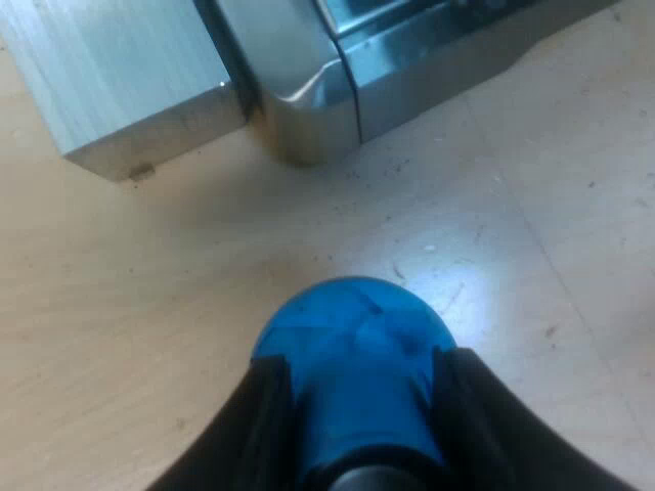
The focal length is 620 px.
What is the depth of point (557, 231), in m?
0.230
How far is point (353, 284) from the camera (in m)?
0.139
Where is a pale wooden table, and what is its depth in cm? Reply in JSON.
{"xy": [154, 307], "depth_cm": 22.0}
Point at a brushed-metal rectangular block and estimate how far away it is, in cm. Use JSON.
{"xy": [123, 92], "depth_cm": 16.9}
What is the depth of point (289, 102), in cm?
17.4
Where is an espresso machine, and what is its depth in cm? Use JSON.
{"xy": [307, 92], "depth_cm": 17.2}
